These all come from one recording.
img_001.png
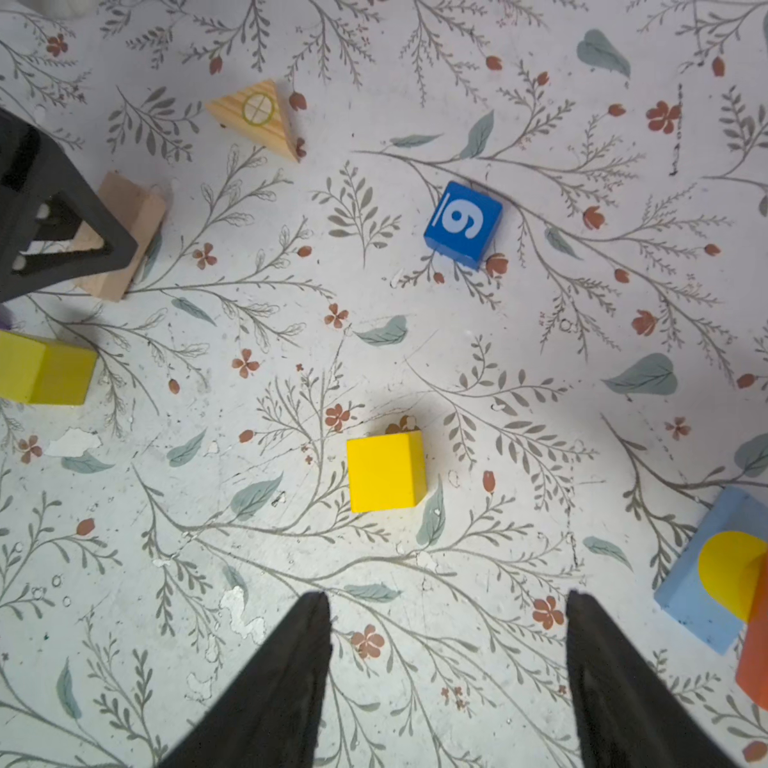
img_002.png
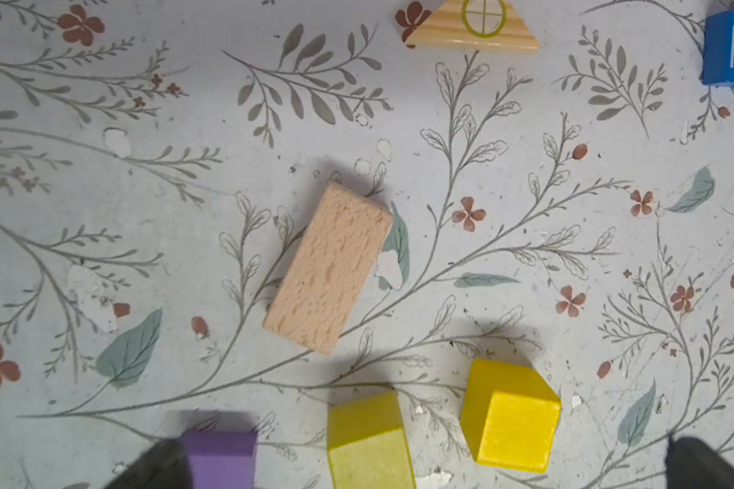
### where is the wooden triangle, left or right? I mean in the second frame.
right

